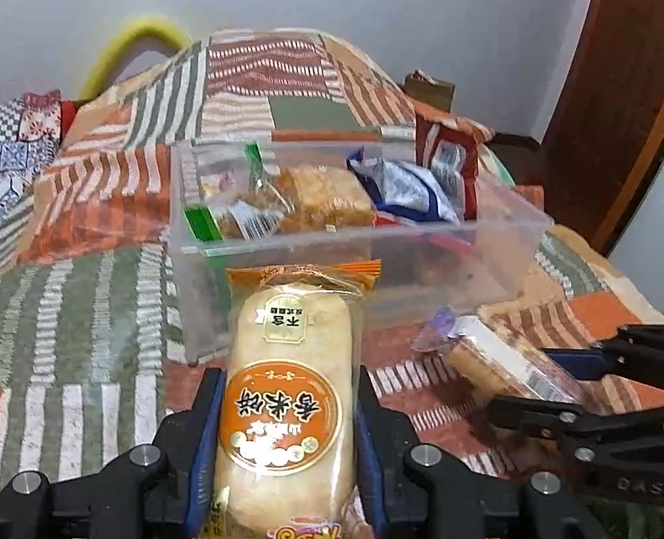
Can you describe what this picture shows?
A black gripper holds a wrapped snack in front of a clear plastic bin of packaged snacks on a patterned bedspread, while a second gripper is near another snack at the right.
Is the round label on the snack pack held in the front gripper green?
No, it's orange.
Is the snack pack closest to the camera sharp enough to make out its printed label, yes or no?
Yes
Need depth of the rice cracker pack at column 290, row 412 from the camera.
9.3 centimeters
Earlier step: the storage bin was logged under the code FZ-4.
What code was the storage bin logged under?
The storage bin was logged under the code FZ-4.
